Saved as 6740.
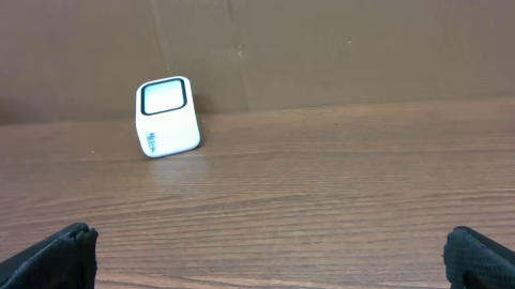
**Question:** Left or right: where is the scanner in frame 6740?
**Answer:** left

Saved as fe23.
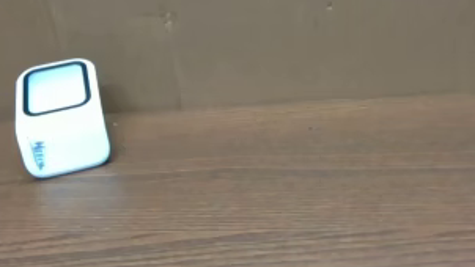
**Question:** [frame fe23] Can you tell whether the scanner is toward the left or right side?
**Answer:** left

